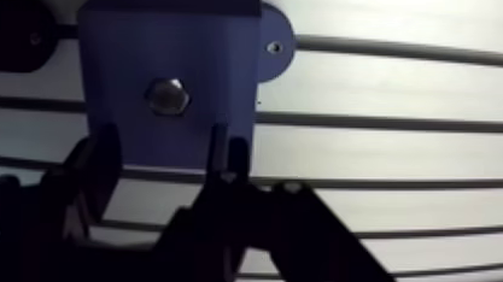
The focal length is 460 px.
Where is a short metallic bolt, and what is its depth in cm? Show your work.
Position in the image: (165, 94)
Opposite edges: (146, 99), (188, 96)
Apparent span = sqrt((188 - 146)**2 + (99 - 96)**2) = 42 px
Actual span ~ 1.8 cm
Depth = focal length * actual span / apparent span = 460 * 1.8 / 42 = 19.7 cm
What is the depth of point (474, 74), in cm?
26.3
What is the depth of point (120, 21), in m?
0.176
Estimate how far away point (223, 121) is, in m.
0.196
